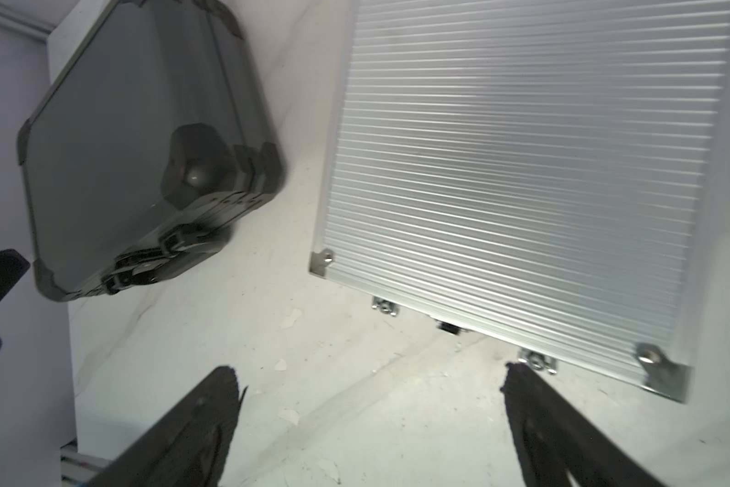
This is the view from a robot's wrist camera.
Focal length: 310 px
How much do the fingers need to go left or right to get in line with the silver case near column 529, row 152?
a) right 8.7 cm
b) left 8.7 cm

a

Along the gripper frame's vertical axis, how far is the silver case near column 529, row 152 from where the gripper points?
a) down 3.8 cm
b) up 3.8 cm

b

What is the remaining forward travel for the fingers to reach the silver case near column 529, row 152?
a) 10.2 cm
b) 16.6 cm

a

